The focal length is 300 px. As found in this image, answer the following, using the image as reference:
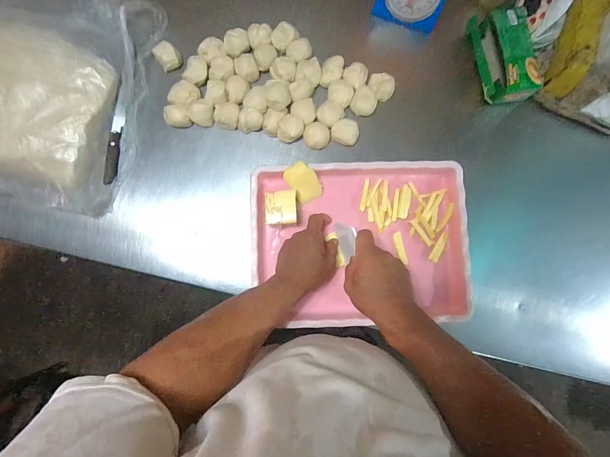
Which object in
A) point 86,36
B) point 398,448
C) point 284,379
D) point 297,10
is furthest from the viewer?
point 297,10

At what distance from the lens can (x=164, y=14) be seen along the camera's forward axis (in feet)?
1.821

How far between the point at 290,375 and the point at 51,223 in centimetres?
51.7

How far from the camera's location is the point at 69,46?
51.8 centimetres

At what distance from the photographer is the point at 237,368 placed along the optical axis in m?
0.340

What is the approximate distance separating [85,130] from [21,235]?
228mm

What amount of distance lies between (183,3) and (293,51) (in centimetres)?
22.3

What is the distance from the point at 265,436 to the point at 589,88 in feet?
2.496

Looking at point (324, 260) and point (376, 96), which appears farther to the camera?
point (376, 96)

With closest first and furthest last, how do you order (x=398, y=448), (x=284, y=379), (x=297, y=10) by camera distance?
(x=398, y=448)
(x=284, y=379)
(x=297, y=10)

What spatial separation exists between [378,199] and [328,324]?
0.768ft

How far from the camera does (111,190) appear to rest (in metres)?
0.538

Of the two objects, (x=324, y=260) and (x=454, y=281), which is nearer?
(x=324, y=260)

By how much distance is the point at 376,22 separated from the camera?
59.4cm

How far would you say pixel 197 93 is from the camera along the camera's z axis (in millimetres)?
547

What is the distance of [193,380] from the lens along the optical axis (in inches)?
11.61

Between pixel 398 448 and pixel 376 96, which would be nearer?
pixel 398 448

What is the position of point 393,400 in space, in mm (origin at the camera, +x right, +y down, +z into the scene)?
(86, 168, 297)

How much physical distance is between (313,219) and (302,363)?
0.242 metres

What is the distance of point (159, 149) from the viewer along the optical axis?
21.66 inches

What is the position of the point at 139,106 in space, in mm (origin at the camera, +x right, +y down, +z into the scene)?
(-301, -222, 552)

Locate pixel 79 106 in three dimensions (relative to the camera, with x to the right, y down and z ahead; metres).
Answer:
(-0.376, -0.203, 0.507)

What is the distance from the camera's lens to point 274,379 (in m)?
0.289
